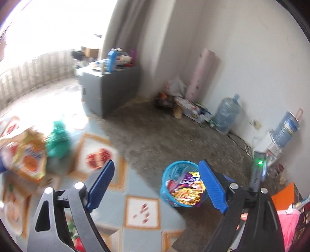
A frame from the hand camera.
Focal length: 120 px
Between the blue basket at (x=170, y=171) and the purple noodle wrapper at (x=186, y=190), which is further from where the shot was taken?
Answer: the blue basket
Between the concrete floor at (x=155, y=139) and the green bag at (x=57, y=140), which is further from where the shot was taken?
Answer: the concrete floor
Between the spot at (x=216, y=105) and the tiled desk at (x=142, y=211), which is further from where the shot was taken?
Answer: the spot at (x=216, y=105)
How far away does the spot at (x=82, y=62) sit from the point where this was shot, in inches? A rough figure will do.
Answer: 48 inches
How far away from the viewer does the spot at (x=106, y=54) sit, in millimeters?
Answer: 989 millimeters
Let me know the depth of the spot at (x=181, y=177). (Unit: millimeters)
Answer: 614 millimeters
